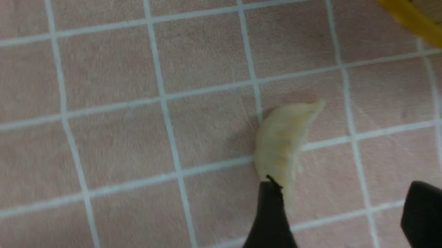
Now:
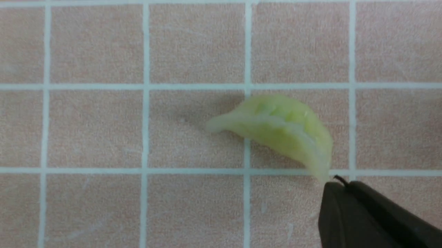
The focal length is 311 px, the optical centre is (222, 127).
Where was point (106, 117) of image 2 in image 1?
out of view
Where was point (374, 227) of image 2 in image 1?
on the gripper
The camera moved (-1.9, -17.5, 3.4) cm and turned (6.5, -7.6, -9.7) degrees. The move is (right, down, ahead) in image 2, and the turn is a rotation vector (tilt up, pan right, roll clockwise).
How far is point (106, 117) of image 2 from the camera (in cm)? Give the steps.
Match in image 1: out of view, so can't triangulate
Depth by eye: about 15.1 cm
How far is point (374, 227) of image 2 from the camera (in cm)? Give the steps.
Match in image 1: it moves with the camera, so can't triangulate
Depth by eye: about 8.8 cm
